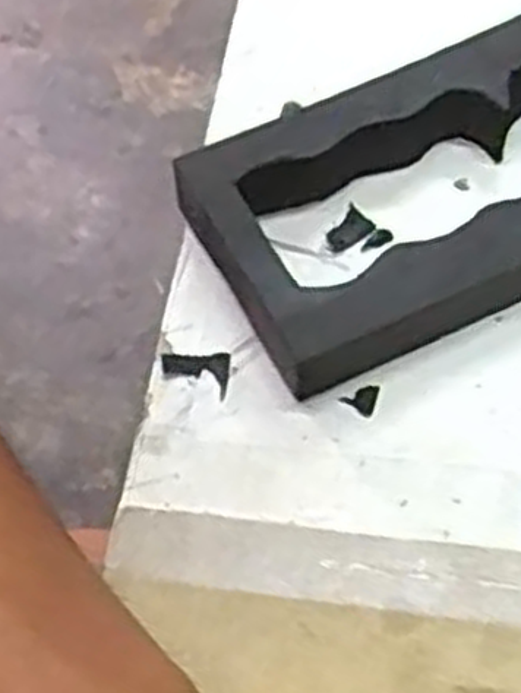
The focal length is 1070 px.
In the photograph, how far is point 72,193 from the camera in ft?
4.127

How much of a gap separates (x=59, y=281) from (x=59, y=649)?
99.3 cm

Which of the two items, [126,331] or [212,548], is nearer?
[212,548]

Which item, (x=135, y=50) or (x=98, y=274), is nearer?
(x=98, y=274)

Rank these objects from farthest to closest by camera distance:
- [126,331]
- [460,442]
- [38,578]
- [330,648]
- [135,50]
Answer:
1. [135,50]
2. [126,331]
3. [460,442]
4. [330,648]
5. [38,578]

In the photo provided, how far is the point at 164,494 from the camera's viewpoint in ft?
0.947

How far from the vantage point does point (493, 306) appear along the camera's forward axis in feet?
1.008

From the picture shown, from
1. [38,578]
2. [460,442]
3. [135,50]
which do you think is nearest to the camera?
[38,578]

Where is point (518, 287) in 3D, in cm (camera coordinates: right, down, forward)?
(7.3, -1.6, 30.6)

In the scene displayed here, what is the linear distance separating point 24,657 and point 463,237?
0.164 meters

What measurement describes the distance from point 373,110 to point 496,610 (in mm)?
151

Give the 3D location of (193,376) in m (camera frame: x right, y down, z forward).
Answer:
(-0.019, 0.009, 0.310)

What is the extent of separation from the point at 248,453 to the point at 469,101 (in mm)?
130

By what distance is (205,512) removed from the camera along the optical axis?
285 millimetres

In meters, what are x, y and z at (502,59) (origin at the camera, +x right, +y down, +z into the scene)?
(0.075, -0.089, 0.340)

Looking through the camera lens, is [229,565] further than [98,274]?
No

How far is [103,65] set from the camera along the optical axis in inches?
54.15

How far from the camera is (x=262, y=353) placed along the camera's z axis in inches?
12.22

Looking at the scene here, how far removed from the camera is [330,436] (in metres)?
0.297

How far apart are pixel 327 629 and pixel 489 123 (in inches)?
6.59

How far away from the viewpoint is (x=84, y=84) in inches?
53.24

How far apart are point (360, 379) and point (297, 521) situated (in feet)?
0.150

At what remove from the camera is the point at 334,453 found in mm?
293
